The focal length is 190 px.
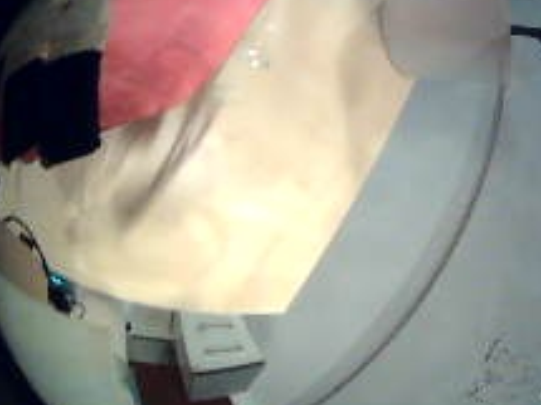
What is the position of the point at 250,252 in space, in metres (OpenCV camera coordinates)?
(-0.031, 0.073, 0.276)

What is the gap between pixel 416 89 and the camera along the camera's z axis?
62.6cm

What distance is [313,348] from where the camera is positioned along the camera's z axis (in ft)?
2.384

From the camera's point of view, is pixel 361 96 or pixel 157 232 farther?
pixel 361 96

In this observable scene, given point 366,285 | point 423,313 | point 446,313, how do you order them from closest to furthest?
point 446,313
point 423,313
point 366,285

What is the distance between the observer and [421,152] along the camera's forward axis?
577 millimetres

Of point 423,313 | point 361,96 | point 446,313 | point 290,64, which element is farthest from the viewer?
point 423,313

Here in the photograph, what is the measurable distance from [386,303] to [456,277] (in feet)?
0.870

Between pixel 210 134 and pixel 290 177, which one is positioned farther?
pixel 290 177

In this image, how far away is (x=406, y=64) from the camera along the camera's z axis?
0.212 m

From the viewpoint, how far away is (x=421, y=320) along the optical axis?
444 millimetres

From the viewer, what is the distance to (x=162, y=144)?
176mm

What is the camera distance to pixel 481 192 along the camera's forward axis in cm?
37.7

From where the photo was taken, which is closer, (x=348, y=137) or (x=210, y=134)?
(x=210, y=134)

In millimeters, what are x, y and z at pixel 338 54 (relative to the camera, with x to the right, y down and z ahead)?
(85, -204, 200)

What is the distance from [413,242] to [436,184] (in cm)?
23.2

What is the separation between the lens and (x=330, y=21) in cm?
17.4

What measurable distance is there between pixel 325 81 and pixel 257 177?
0.156 meters

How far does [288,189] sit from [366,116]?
0.179m

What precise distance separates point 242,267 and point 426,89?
1.021 meters

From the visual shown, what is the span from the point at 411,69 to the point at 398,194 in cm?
52.7

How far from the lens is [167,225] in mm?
211

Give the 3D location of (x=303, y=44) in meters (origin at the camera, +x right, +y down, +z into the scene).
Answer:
(0.031, -0.191, 0.180)
